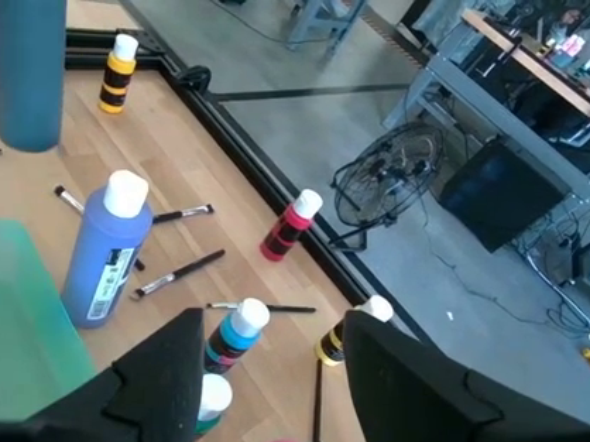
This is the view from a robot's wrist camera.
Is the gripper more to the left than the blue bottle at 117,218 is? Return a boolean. False
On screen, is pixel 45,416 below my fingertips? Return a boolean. True
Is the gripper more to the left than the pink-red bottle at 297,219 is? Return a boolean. True
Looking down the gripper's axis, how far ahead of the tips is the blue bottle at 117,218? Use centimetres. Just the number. 21.3
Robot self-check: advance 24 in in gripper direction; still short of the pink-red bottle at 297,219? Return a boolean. False
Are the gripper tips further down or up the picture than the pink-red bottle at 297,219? Down
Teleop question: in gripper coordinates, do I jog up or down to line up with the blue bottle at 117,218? down
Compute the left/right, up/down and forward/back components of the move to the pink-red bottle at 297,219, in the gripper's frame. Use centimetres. 5.8 right, 9.6 down, 41.0 forward
